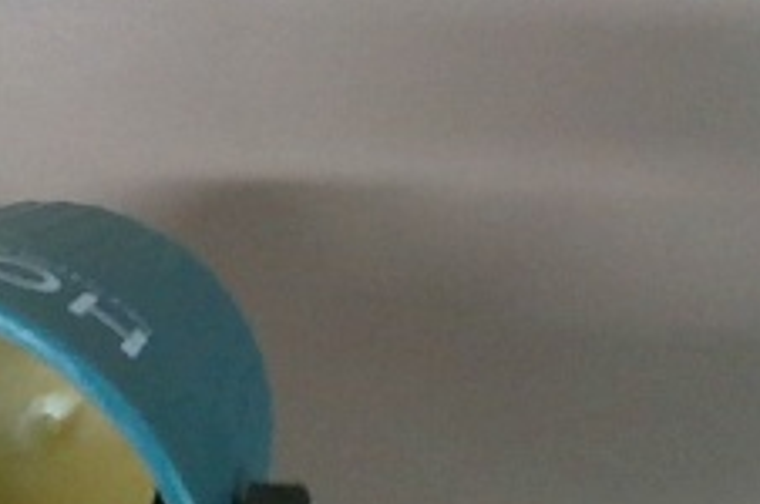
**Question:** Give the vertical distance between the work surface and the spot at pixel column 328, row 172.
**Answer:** 0.0cm

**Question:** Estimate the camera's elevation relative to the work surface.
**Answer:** 27.0cm

